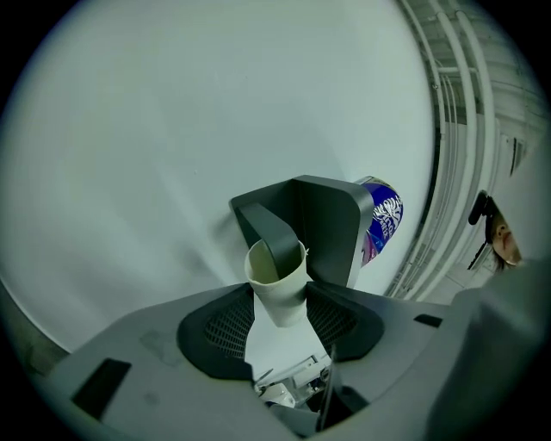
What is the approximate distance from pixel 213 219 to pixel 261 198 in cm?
5.7

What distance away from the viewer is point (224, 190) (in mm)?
126

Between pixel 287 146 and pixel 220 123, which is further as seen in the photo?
pixel 287 146

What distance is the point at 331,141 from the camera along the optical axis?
5.83 inches

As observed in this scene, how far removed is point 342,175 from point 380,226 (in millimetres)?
96

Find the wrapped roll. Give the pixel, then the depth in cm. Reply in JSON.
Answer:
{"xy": [384, 219], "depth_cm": 11.8}

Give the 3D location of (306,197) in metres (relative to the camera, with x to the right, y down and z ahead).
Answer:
(0.034, -0.026, 0.148)

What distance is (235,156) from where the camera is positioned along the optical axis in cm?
11.7

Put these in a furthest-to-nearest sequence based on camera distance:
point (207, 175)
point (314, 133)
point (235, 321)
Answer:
point (314, 133), point (207, 175), point (235, 321)

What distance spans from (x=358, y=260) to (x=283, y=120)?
0.160 m

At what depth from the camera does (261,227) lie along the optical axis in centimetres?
9.2

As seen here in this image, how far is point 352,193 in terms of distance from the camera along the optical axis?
0.295 feet

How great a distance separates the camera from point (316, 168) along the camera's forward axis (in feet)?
0.511

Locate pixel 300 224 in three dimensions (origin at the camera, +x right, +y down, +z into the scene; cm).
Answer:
(3.0, 0.6, 17.3)

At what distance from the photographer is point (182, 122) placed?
3.33 inches

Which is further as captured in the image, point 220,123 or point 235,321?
point 220,123

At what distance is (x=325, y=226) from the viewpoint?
0.439 feet

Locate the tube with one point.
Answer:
(278, 280)

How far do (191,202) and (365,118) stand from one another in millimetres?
270
